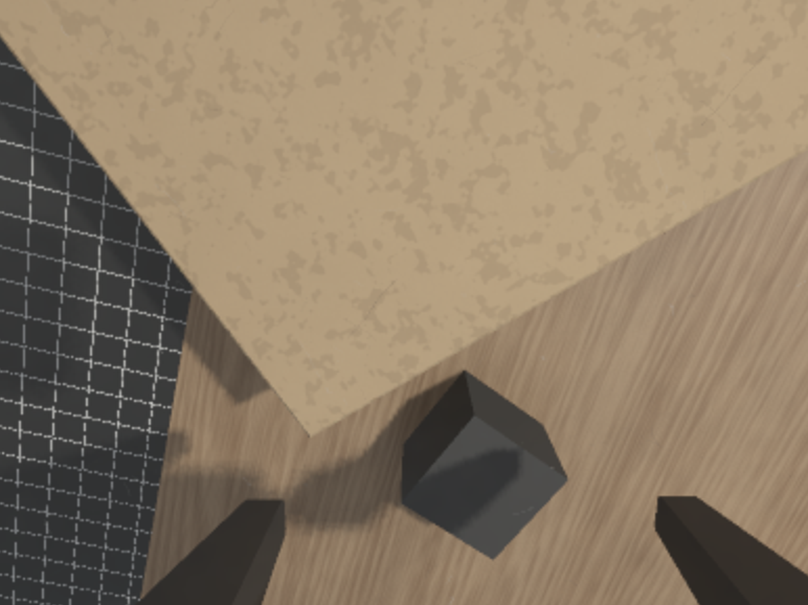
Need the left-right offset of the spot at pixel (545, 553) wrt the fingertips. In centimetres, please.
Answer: From here, 3.6 cm right.
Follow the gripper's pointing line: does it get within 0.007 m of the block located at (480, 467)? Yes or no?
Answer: no
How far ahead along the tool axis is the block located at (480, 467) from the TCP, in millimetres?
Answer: The block located at (480, 467): 46 mm.
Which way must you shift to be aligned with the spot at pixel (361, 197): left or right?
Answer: Left for the spot at pixel (361, 197).
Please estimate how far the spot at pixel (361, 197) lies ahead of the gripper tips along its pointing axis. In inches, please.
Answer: 0.8 in in the pointing direction.
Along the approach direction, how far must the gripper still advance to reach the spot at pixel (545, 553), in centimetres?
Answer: 8.3 cm.
